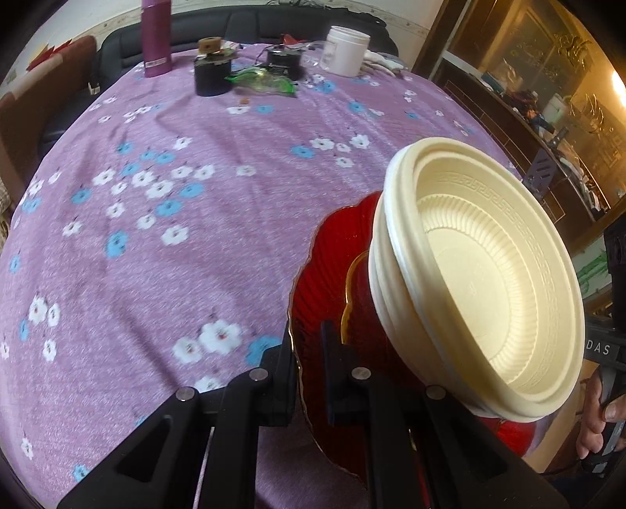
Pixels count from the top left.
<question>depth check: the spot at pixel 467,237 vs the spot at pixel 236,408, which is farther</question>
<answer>The spot at pixel 467,237</answer>
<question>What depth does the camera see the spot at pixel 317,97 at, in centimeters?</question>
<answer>29.5 centimetres</answer>
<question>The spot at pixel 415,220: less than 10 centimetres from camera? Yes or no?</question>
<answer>Yes</answer>
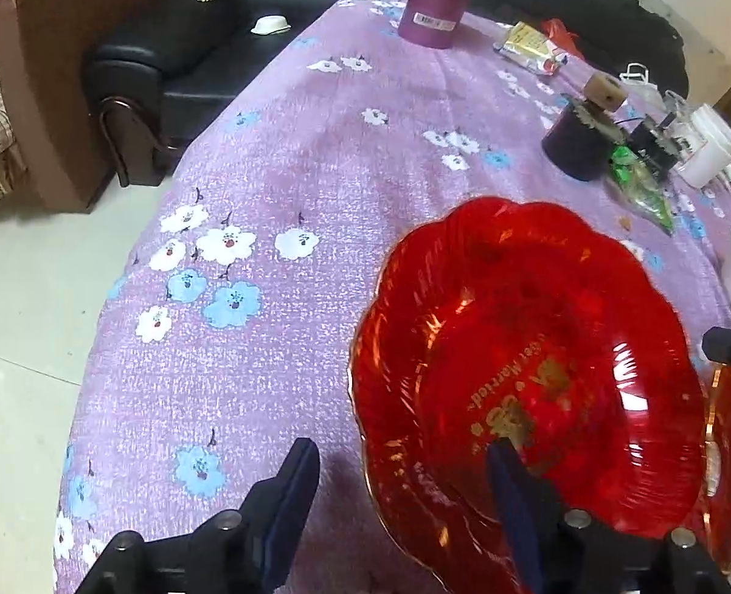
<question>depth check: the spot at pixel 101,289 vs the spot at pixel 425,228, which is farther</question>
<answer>The spot at pixel 101,289</answer>
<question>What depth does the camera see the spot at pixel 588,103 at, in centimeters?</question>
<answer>24.6 centimetres</answer>
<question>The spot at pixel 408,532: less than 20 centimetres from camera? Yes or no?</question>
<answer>Yes</answer>
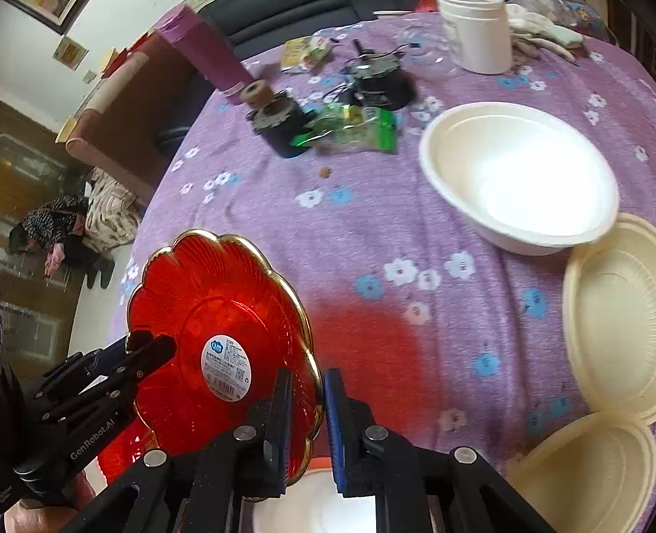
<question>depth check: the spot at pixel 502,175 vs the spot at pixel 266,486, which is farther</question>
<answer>The spot at pixel 502,175</answer>
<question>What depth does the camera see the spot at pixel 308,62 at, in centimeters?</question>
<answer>37.3 centimetres</answer>
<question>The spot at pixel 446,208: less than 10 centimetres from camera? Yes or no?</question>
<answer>No</answer>
